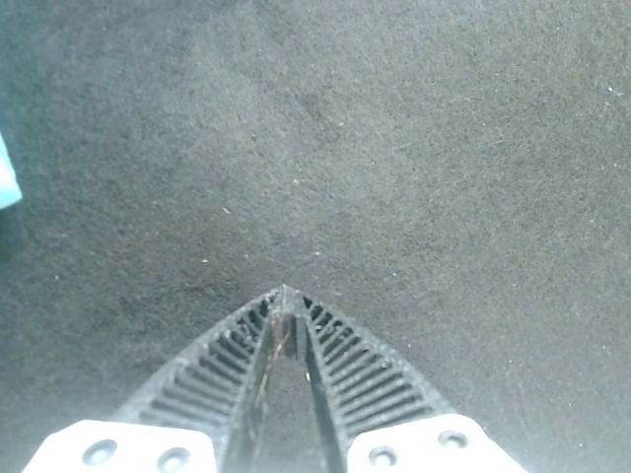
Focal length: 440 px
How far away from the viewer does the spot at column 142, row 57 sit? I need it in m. Around 0.151 metres.
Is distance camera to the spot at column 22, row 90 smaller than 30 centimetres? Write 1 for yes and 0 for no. 1
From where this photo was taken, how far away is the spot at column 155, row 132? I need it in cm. 14.7 centimetres from the camera.
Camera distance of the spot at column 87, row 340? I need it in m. That's 0.132 metres.
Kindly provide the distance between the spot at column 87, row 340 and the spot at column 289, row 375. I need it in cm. Just about 6.1 centimetres.
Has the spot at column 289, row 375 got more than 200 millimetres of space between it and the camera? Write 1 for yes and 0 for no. 0
